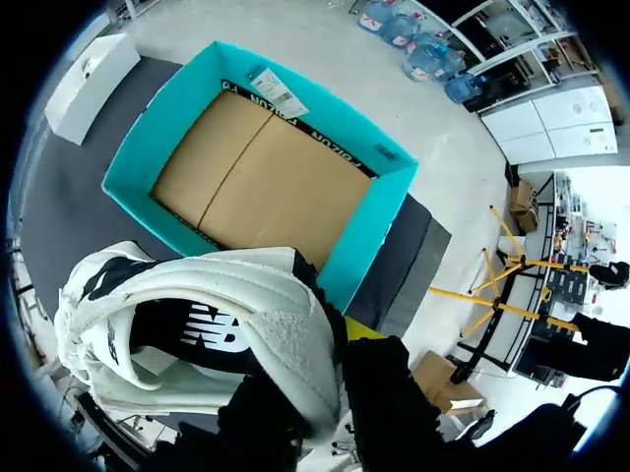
1. Is pixel <455, 343> or pixel <403, 211> the nearer one?
Pixel <403, 211>
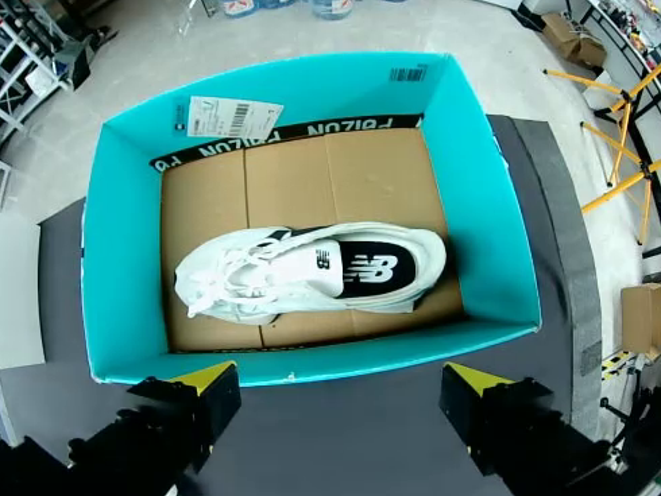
2. Is pixel <571, 163> or pixel <252, 267> the nearer one?
Pixel <252, 267>
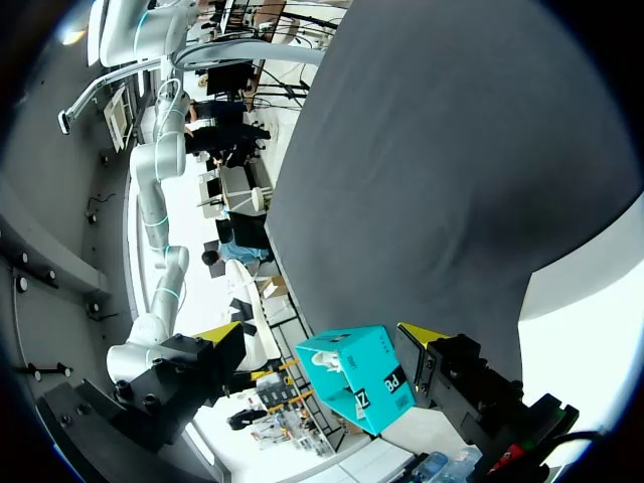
3. Is pixel <225, 173> or pixel <267, 198> the nearer one?
Pixel <267, 198>
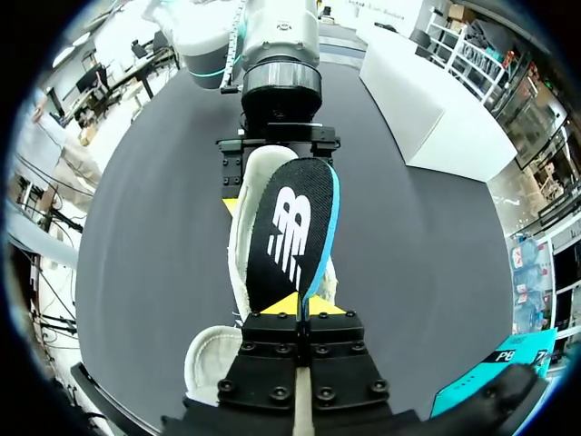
4. Is pixel <151, 156> or pixel <203, 232> the nearer one?
Pixel <203, 232>
